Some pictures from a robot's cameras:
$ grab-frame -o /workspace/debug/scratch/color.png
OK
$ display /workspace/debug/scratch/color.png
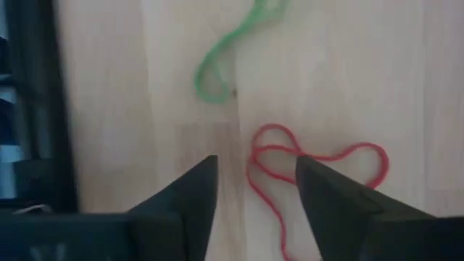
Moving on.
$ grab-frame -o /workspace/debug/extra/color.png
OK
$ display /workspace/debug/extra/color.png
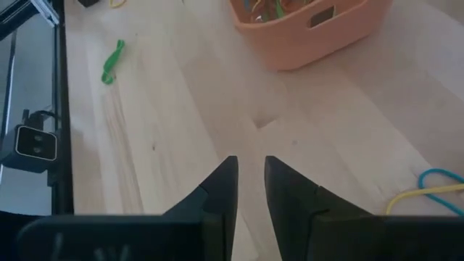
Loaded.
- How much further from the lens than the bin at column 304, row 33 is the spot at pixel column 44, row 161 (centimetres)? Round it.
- 11 cm.
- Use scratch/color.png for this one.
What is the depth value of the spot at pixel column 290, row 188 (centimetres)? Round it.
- 12 cm.
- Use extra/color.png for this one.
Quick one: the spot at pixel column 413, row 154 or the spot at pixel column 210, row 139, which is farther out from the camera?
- The spot at pixel column 210, row 139.
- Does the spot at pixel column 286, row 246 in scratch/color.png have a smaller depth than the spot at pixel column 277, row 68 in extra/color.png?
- Yes.
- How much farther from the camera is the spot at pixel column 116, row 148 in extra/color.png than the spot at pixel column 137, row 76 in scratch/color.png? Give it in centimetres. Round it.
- 16 cm.
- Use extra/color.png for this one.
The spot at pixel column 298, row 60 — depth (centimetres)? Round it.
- 21 cm.
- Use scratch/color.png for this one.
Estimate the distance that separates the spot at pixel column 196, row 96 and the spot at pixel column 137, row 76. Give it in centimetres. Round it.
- 3 cm.
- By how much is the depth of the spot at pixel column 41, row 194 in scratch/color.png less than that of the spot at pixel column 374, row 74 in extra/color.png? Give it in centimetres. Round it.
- 8 cm.
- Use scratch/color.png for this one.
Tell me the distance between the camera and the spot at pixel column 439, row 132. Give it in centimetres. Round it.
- 12 cm.
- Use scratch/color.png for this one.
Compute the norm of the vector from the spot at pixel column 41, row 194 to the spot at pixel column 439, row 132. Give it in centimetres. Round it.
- 21 cm.
